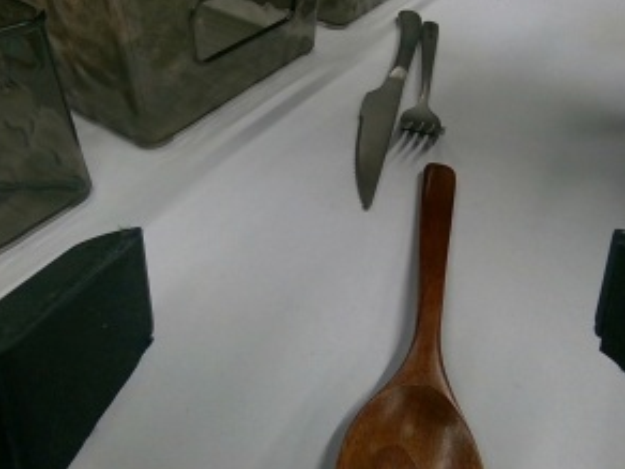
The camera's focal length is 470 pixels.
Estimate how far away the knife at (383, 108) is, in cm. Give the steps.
Physical size ≈ 2.1 cm
Opposite edges: (362, 102), (397, 112)
Size in the image = √((397 - 362)² + (112 - 102)²) = 36 px
Depth = focal length × physical size / size in the image = 470 × 2.1 / 36 = 27.4 cm
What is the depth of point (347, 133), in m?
0.25
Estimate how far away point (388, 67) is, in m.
0.31
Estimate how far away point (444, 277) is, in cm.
17.8
